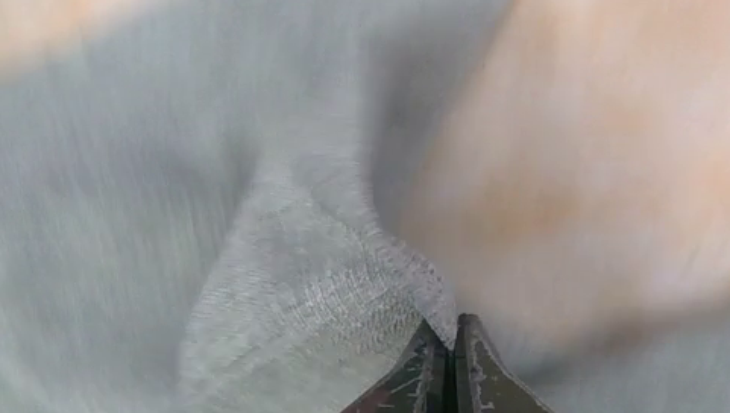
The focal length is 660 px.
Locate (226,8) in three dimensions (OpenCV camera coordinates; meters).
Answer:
(-0.053, -0.077, 0.273)

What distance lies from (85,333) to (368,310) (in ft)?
0.445

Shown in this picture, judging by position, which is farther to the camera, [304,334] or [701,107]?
[701,107]

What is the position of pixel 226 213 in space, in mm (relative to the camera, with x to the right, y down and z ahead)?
(-50, 3, 258)

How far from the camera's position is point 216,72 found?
10.58 inches

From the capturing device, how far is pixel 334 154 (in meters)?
0.223

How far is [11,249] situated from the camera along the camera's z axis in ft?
0.866

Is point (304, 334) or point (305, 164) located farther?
point (305, 164)

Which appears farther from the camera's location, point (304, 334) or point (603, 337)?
point (603, 337)

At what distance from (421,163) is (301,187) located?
0.206 ft

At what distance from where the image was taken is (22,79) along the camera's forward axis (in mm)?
277

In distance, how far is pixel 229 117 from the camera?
0.866ft

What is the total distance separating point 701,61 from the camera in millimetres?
249

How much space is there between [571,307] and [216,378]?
0.422 feet

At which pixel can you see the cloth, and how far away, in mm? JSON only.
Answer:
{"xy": [129, 264], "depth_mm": 260}

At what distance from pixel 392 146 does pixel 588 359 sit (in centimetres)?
11.0

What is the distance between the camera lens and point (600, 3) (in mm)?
257

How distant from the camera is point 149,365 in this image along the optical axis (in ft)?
0.822
